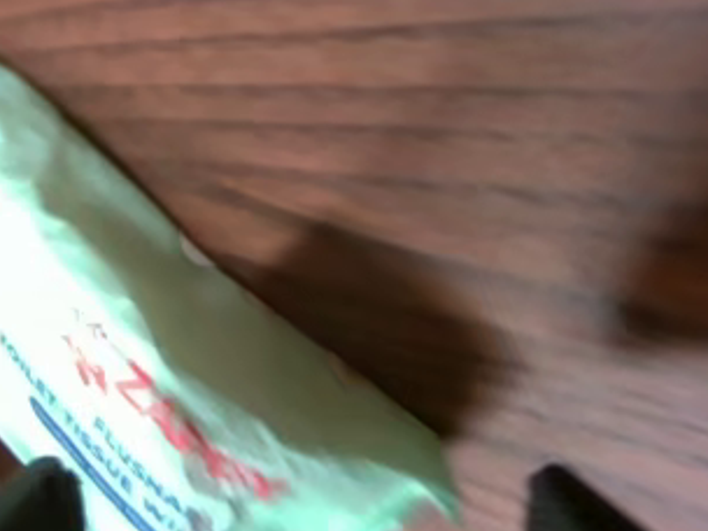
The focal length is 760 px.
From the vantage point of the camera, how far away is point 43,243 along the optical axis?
4.94 inches

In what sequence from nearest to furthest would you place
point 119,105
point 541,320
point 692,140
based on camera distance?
point 692,140 → point 541,320 → point 119,105

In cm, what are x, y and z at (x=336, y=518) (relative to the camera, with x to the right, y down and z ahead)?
(-0.3, 3.8, 11.7)

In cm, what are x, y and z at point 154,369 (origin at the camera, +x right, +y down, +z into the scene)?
(-3.1, 1.6, 11.8)

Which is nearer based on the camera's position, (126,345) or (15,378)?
(126,345)

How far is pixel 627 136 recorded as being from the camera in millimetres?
97

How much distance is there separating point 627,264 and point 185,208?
7.7 cm

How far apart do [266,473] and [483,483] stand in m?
0.04

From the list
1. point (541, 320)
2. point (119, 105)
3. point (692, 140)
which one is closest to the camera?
point (692, 140)

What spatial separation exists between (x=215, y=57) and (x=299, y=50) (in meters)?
0.02

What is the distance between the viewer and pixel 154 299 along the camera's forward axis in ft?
0.41

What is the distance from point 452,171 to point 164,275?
0.177ft

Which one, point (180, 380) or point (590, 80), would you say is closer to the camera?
point (590, 80)

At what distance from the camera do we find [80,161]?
136 millimetres

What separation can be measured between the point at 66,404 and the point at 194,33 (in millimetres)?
68

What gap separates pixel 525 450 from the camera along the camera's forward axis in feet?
0.41

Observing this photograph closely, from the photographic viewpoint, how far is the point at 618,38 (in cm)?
9.2

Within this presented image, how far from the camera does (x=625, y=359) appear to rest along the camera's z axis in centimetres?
11.1

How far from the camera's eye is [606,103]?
9.6 centimetres

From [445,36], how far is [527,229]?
0.03m

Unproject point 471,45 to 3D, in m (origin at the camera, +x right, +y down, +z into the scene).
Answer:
(0.016, -0.030, 0.101)

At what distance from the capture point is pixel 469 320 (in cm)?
12.0

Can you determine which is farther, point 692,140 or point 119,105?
point 119,105
